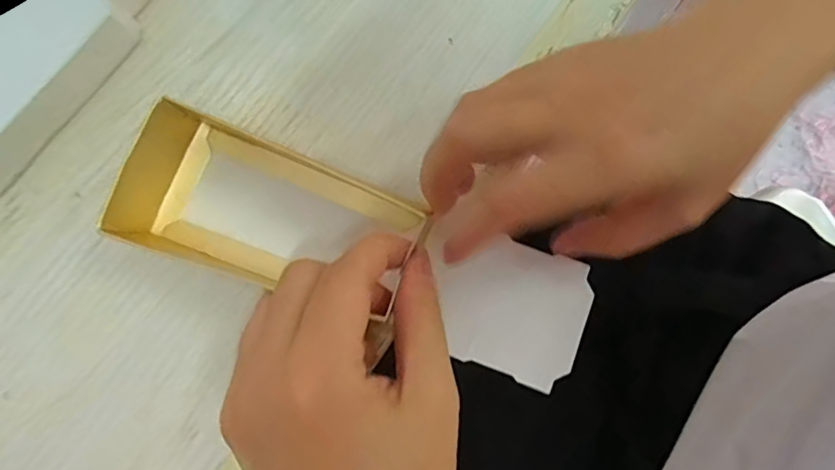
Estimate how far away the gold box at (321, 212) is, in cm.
20.5
